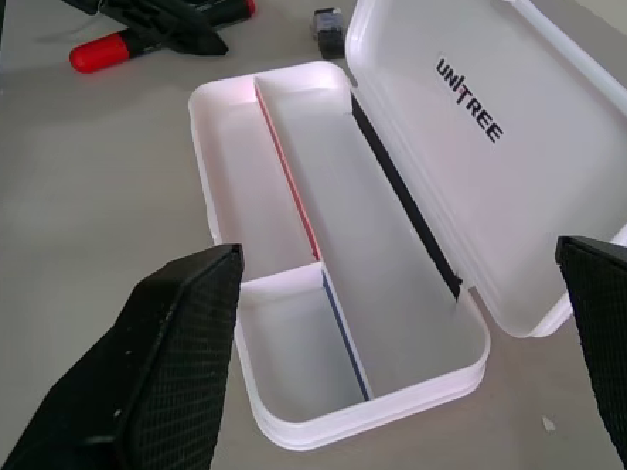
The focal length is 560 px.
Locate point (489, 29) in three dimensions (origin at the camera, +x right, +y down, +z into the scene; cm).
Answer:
(6.6, -7.8, 20.4)

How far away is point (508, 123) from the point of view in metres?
0.196

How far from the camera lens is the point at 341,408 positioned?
200 mm

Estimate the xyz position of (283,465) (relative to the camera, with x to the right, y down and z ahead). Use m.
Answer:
(-0.010, 0.077, 0.191)

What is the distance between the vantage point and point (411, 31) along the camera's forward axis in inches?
10.05

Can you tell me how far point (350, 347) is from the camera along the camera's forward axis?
203 millimetres

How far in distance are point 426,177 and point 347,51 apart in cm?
9.8

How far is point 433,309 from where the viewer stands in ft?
0.721

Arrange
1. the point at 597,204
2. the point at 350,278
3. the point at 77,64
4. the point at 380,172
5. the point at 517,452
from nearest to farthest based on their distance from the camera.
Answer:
the point at 597,204 → the point at 517,452 → the point at 350,278 → the point at 380,172 → the point at 77,64

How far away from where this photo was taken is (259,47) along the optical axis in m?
0.361

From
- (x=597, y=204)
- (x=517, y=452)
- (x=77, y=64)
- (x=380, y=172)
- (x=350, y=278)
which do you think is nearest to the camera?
(x=597, y=204)

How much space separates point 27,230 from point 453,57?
0.210m

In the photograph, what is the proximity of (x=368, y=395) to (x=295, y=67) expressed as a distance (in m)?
0.188

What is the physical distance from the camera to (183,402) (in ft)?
0.238

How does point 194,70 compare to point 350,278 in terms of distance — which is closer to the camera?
point 350,278

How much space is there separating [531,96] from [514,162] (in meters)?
0.024

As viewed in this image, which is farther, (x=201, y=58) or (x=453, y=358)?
(x=201, y=58)

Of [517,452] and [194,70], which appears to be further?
[194,70]

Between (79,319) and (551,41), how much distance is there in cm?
20.8

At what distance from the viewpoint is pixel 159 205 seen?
0.903 ft

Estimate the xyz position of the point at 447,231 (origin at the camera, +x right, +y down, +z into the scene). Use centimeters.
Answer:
(5.6, -0.2, 22.8)

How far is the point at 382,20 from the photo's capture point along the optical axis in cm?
27.8
